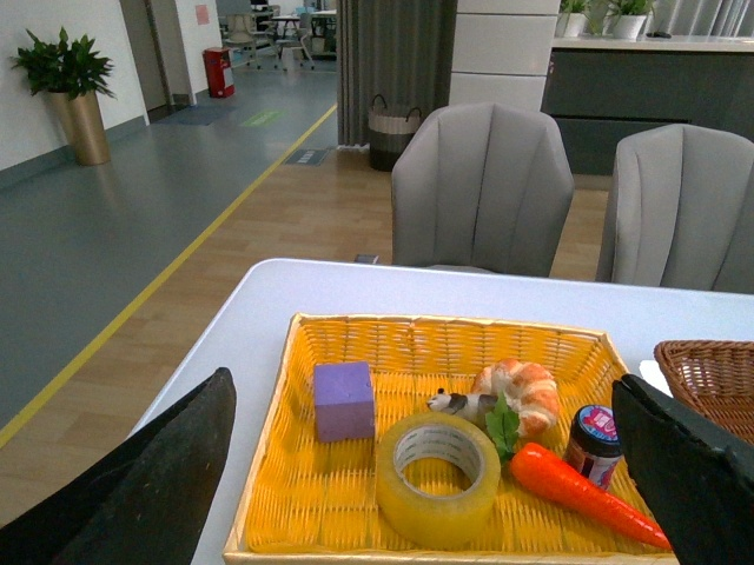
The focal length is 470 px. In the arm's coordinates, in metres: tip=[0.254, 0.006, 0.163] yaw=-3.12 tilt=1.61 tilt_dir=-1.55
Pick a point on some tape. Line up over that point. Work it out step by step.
Tape: at (438, 476)
Going straight down, the gripper lands: below the picture
Error right in the picture ≈ 0.063 m
Error up in the picture ≈ 0.244 m
Picture right, in the arm's axes = (cos(yaw), sin(yaw)) = (cos(-3.12), sin(-3.12)) = (-1.000, -0.022)
Picture up, in the arm's axes = (-sin(yaw), cos(yaw)) = (0.022, -1.000)
Move = error right × picture right + error up × picture up = 0.063 × (-1.000, -0.022) + 0.244 × (0.022, -1.000) = (-0.058, -0.245) m
Goal = tip + move = (0.254, 0.006) + (-0.058, -0.245) = (0.196, -0.239) m
Length of the move = √((-0.058)² + (-0.245)²) = 0.252 m
Lined up to begin with (within 0.02 m)? 0.252 ≥ 0.02, so no
